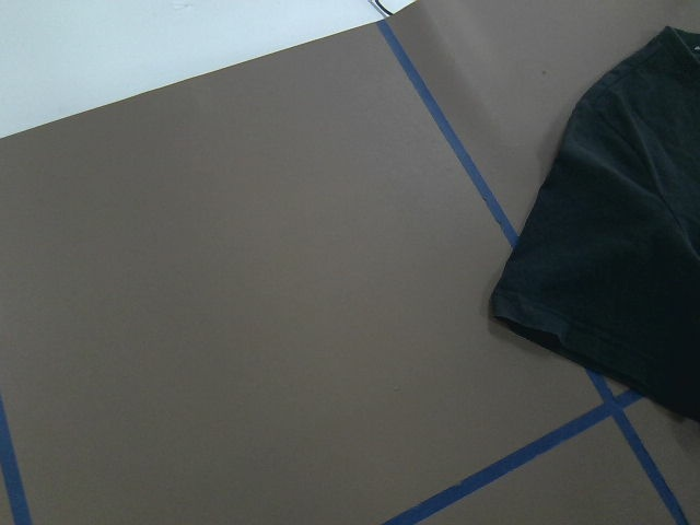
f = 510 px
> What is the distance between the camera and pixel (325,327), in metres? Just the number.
0.387
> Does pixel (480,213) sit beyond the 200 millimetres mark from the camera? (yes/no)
Yes
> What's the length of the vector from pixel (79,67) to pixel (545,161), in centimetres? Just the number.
50.6
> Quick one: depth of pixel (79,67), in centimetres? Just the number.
56.6
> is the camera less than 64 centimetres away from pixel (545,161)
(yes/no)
Yes
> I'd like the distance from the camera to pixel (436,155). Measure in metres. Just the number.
0.447
